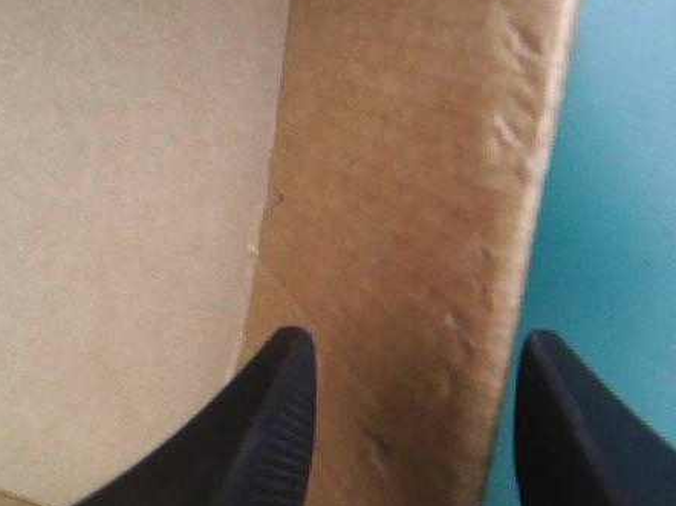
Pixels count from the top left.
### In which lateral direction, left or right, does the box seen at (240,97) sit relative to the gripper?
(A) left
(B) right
(A) left

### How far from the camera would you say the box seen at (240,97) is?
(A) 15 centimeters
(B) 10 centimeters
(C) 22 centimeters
(C) 22 centimeters

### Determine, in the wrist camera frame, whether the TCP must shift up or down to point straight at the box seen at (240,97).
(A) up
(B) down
(A) up

